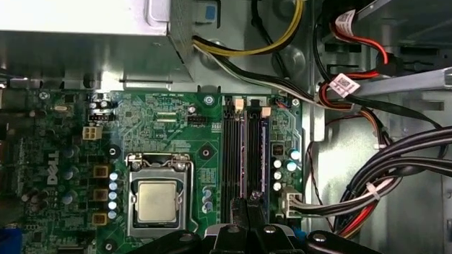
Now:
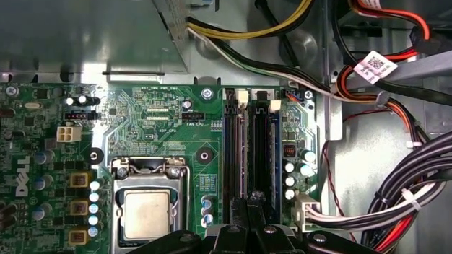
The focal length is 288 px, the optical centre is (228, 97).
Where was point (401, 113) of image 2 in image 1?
[371, 120]
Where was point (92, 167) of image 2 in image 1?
[111, 160]
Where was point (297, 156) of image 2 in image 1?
[285, 155]
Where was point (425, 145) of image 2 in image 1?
[387, 147]
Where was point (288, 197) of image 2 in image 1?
[276, 188]
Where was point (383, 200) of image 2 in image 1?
[352, 191]
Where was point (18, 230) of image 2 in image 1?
[49, 212]
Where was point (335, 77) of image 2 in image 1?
[318, 88]
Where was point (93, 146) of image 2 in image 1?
[112, 143]
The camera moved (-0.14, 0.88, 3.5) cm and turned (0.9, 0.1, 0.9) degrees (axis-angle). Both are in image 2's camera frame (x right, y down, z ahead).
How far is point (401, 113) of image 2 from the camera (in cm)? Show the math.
Match in image 1: (371, 120)
Lens distortion: small
With the camera's turn undone = (371, 120) rotated by (-0.9, -0.1, -0.9) degrees = (371, 122)
Shift in x = 371 - 401 = -30 px
Pixels from centre = 371 - 228 = 143 px
Depth = (focal length * move right - pixels from centre * move ahead) / shift = (288 * (-0.14) - 143 * 3.5) / (-30) = (-40.32 - 500.5) / (-30) = -540.82 / (-30) = 18.0 cm
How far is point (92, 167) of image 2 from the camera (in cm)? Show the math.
Match in image 1: (111, 160)
Lens distortion: small
With the camera's turn undone = (111, 160) rotated by (-0.9, -0.1, -0.9) degrees = (111, 167)
Shift in x = 111 - 92 = 19 px
Pixels from centre = 111 - 228 = -117 px
Depth = (focal length * move right - pixels from centre * move ahead) / shift = (288 * (-0.14) - (-117) * 3.5) / 19 = (-40.32 - (-409.5)) / 19 = 369.18 / 19 = 19.4 cm
